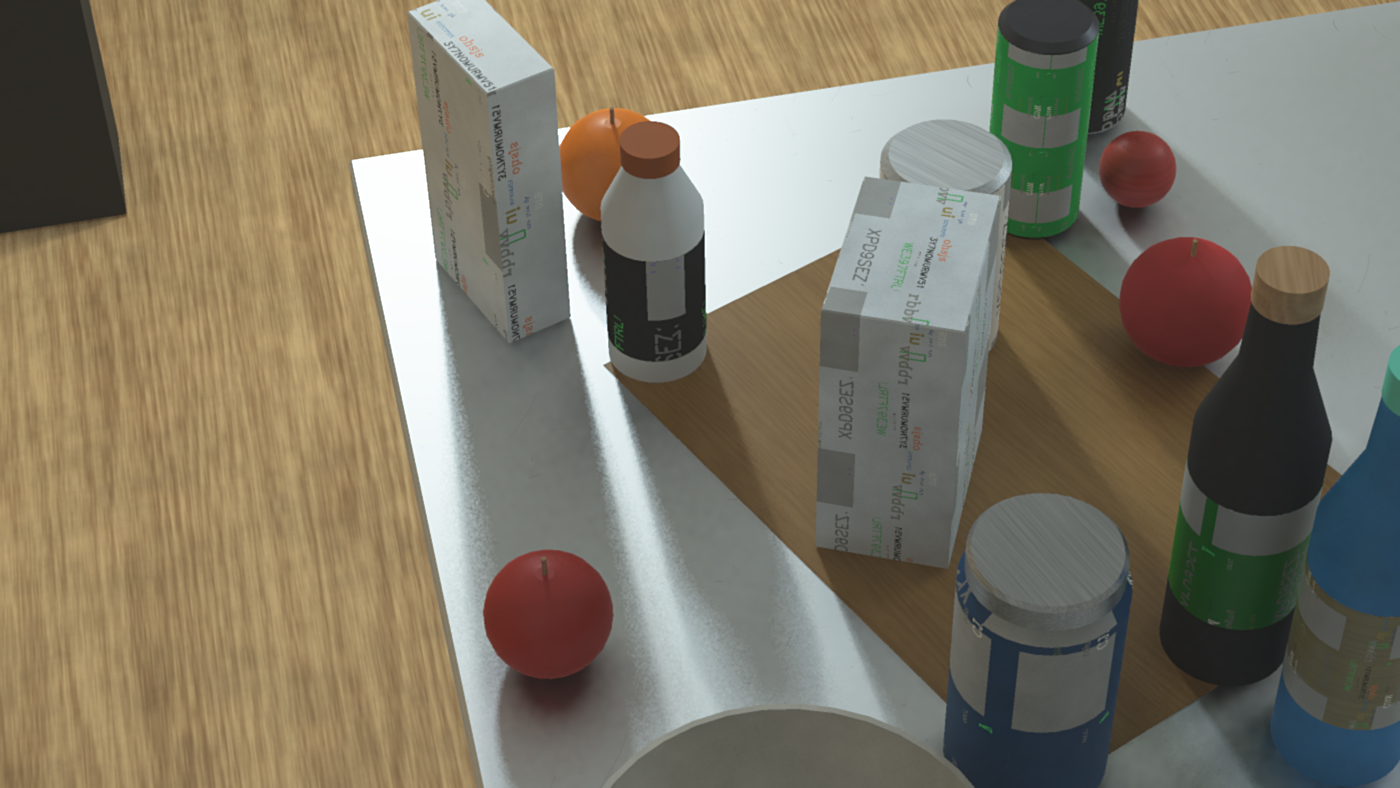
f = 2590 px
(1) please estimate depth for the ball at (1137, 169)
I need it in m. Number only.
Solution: 1.43
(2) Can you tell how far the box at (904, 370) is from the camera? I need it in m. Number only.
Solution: 1.18
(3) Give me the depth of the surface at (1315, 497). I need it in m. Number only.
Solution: 1.13
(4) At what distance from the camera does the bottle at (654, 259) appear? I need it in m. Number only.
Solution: 1.30
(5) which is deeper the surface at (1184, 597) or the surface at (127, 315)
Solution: surface at (127, 315)
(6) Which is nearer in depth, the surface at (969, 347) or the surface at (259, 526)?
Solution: surface at (969, 347)
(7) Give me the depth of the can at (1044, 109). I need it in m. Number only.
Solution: 1.37
